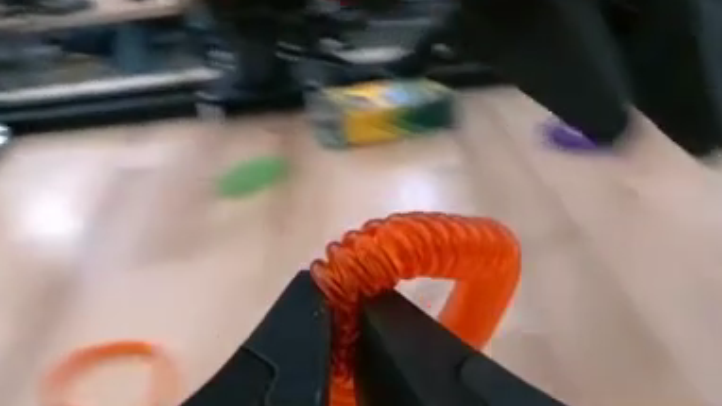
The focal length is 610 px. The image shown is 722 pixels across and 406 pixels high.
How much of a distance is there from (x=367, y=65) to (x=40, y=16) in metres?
1.535

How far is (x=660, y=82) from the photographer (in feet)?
0.706

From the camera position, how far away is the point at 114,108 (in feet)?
1.998

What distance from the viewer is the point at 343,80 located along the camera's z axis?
0.598 meters

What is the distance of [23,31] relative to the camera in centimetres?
172.3

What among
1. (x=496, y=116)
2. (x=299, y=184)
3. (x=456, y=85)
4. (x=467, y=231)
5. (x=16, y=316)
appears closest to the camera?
(x=467, y=231)

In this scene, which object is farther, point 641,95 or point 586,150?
point 586,150

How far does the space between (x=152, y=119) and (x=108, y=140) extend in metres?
0.055

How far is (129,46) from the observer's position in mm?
2127

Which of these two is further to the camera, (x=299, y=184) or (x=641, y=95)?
(x=299, y=184)

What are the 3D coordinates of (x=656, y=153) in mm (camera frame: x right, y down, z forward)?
(206, -35, 457)

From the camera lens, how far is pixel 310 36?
61.4 centimetres

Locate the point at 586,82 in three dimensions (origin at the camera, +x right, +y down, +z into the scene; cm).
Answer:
(6.5, -3.5, 18.7)

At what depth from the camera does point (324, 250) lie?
37.3 cm

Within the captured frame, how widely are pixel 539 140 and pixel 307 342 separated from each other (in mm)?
444

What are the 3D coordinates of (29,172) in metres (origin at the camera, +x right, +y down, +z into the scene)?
(-0.299, -0.027, 0.518)

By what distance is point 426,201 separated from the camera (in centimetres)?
41.8

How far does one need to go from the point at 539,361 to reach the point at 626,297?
68 millimetres

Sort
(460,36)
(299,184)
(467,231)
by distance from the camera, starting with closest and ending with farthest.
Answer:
(467,231) → (460,36) → (299,184)

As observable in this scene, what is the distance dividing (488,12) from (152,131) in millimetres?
450

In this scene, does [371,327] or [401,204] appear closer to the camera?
[371,327]

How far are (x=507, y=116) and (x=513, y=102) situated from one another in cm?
3.2

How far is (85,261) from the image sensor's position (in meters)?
0.377
